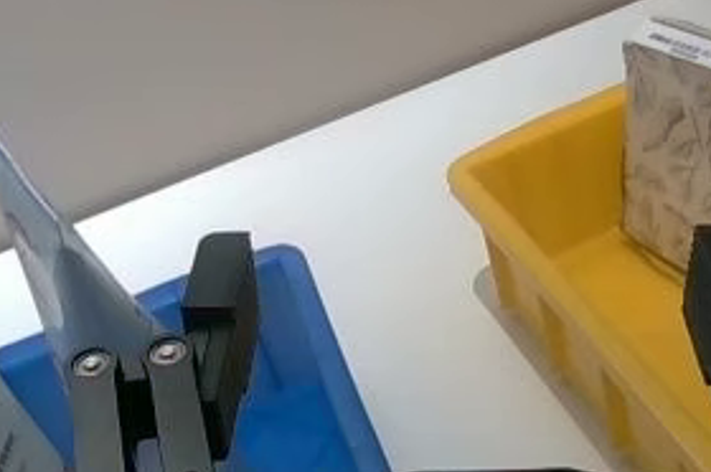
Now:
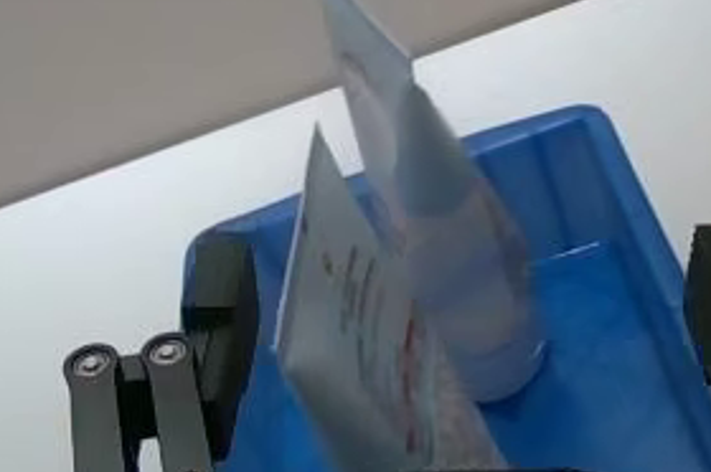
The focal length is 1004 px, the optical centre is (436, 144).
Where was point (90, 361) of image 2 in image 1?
on the gripper
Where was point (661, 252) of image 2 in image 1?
[346, 393]
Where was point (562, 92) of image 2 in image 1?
[276, 227]
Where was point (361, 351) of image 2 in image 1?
out of view
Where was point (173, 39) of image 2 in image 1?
out of view
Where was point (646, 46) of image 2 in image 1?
[359, 177]
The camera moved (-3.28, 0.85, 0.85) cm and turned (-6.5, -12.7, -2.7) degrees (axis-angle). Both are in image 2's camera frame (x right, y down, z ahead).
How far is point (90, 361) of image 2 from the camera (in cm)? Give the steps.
Match in image 1: it moves with the camera, so can't triangulate
Depth by eye ≈ 15.5 cm
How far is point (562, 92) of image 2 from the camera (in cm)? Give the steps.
Match in image 1: (276, 227)
Lens distortion: small
Without the rotation = (276, 227) rotated by (6.5, 12.7, 2.7) degrees = (499, 110)
Parallax in x = 499 − 562 = -63 px
Pixels from centre = 499 − 436 = 63 px
Depth = (focal length × move right − pixels from centre × move ahead) / parallax = (1004 × (-3.28) − 63 × 0.85) / (-63) = (-3293.12 − 53.55) / (-63) = -3346.67 / (-63) = 53.1 cm
